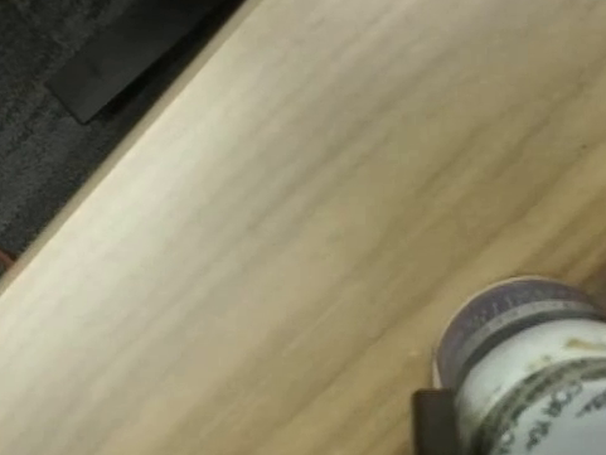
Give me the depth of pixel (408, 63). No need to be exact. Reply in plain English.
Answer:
Roughly 8 inches from the viewpoint.
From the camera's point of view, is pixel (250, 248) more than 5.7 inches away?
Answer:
Yes.
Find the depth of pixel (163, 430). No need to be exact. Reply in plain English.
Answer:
Roughly 9 inches from the viewpoint.
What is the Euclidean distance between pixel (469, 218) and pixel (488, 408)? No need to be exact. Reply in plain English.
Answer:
roughly 3 inches
